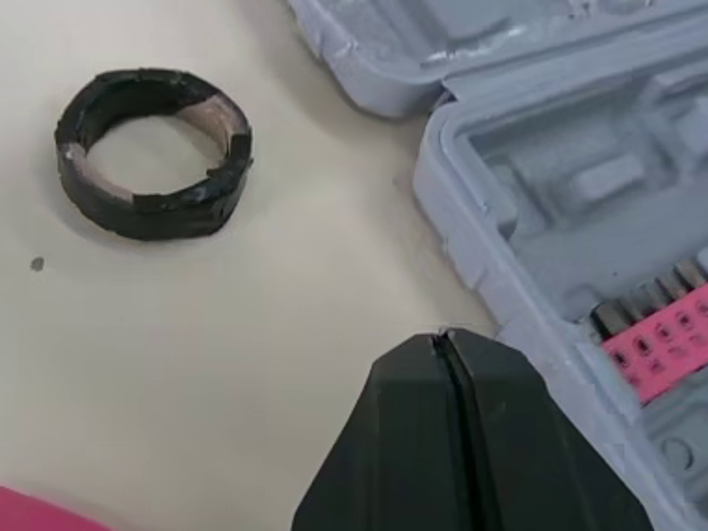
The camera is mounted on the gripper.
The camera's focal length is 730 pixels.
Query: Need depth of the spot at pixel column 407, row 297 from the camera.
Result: Depth: 17.9 cm.
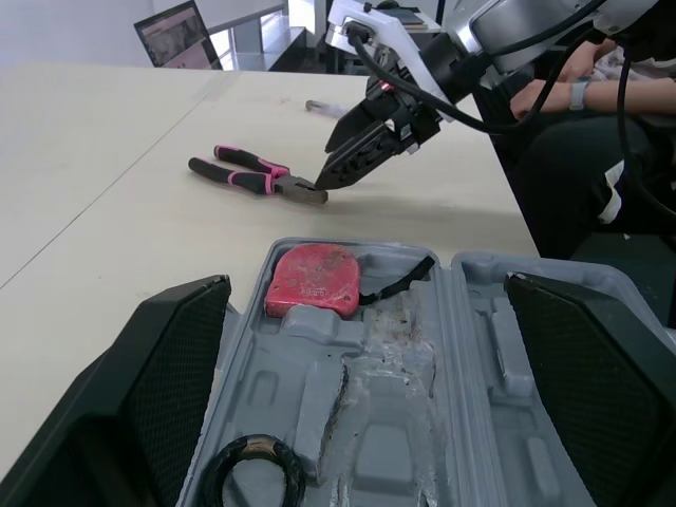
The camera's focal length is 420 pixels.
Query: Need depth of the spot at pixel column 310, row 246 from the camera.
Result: Depth: 29.4 cm.
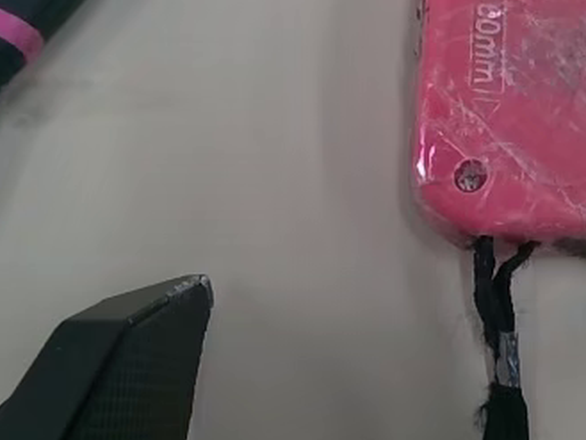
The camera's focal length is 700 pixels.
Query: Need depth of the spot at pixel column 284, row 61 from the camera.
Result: Depth: 12.8 cm.
